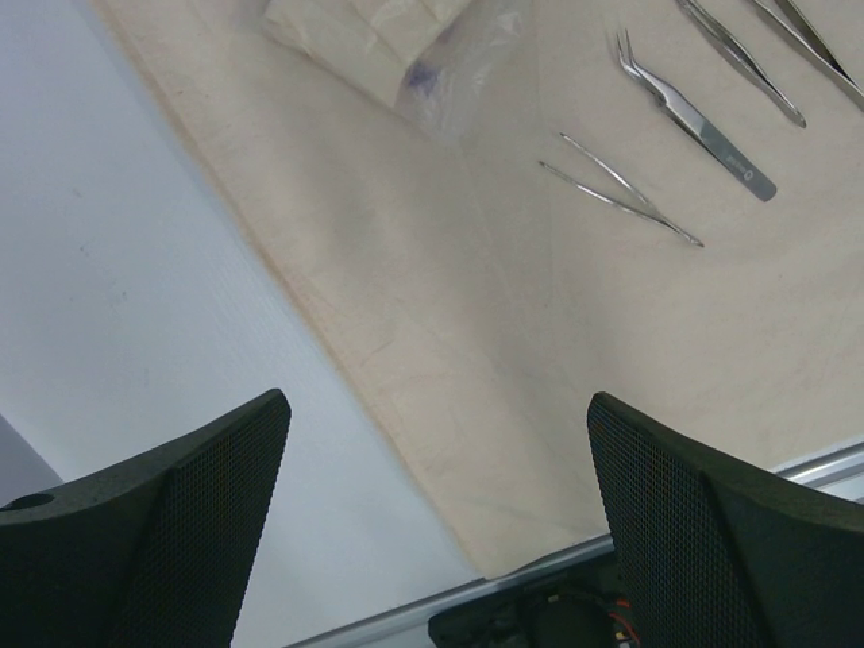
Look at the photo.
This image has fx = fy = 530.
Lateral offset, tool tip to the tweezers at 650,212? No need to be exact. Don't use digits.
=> Right: one hundred eleven millimetres
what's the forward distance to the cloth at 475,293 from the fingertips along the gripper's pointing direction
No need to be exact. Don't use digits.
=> One hundred twenty-five millimetres
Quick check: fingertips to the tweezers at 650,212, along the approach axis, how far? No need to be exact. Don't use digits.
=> One hundred forty-six millimetres
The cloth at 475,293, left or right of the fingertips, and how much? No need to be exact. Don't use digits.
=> Right: twenty millimetres
